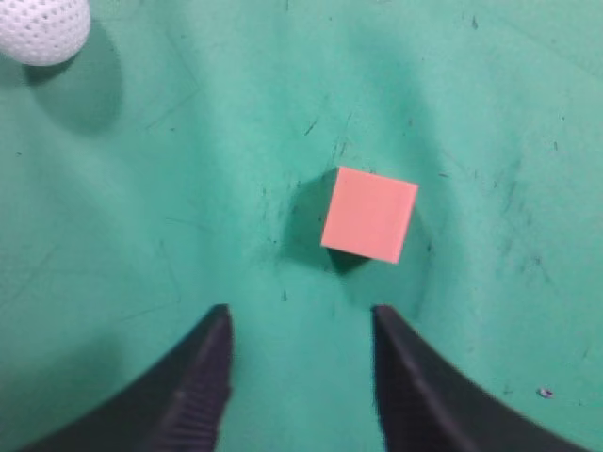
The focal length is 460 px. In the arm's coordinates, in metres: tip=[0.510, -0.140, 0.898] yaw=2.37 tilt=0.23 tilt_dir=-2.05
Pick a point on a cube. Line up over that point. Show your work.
Cube: at (369, 213)
Where the gripper would land: (308, 229)
Offset right in the image ~ 0.024 m
Offset up in the image ~ 0.013 m
Image right, in the arm's axes = (cos(yaw), sin(yaw)) = (cos(2.37), sin(2.37)) = (-0.717, 0.697)
Image up, in the arm's axes = (-sin(yaw), cos(yaw)) = (-0.697, -0.717)
Move = offset right * image right + offset up * image up = 0.024 * (-0.717, 0.697) + 0.013 * (-0.697, -0.717) = (-0.026, 0.007) m
New position = tip + move = (0.510, -0.140) + (-0.026, 0.007) = (0.484, -0.133) m
Length of the move = sqrt((-0.026)**2 + 0.007**2) = 0.027 m
Already lined up (within 0.02 m)? 0.027 >= 0.02, so no
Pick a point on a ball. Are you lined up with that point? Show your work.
Ball: at (42, 28)
Where the gripper would land: (308, 229)
Offset right in the image ~ -0.094 m
Offset up in the image ~ 0.078 m
Image right, in the arm's axes = (cos(yaw), sin(yaw)) = (cos(2.37), sin(2.37)) = (-0.717, 0.697)
Image up, in the arm's axes = (-sin(yaw), cos(yaw)) = (-0.697, -0.717)
Move = offset right * image right + offset up * image up = -0.094 * (-0.717, 0.697) + 0.078 * (-0.697, -0.717) = (0.013, -0.121) m
New position = tip + move = (0.510, -0.140) + (0.013, -0.121) = (0.523, -0.261) m
Length of the move = sqrt(0.013**2 + (-0.121)**2) = 0.122 m
Lined up (within 0.02 m)? 0.122 >= 0.02, so no
